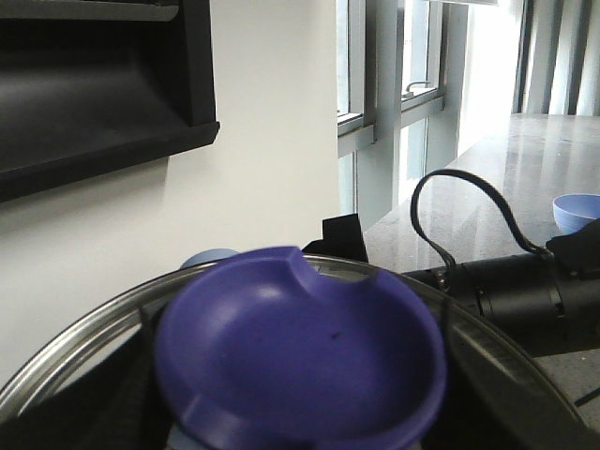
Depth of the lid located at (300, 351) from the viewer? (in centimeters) 9.0
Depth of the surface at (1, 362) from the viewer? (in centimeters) 38.3
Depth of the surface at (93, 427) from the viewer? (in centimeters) 6.2
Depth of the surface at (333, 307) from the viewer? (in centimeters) 9.8
